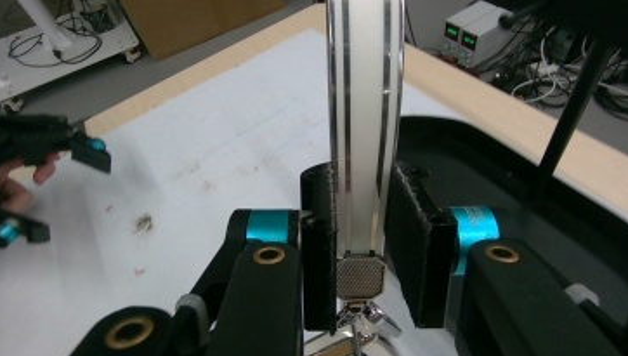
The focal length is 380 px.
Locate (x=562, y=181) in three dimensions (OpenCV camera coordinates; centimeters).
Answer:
(20.5, 0.3, 30.3)

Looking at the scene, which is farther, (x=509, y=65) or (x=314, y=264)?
(x=509, y=65)

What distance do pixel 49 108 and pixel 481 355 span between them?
2.015m

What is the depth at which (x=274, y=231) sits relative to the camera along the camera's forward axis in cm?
8.3

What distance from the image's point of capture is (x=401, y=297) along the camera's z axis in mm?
295

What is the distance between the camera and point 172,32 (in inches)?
68.04

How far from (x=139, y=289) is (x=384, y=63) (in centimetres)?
32.7

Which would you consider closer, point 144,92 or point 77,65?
point 144,92

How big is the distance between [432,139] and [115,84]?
5.591 ft

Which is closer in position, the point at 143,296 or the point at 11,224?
the point at 11,224

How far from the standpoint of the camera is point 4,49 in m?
1.881

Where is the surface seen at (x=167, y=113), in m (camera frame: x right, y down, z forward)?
(-0.191, -0.084, 0.496)

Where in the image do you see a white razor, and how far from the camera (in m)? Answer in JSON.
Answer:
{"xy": [363, 103], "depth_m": 0.091}

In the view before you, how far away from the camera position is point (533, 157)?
0.383m

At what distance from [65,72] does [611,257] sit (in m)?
1.997

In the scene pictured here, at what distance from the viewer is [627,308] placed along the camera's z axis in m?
0.262

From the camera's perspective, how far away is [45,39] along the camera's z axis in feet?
6.158

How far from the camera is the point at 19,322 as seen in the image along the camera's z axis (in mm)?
332
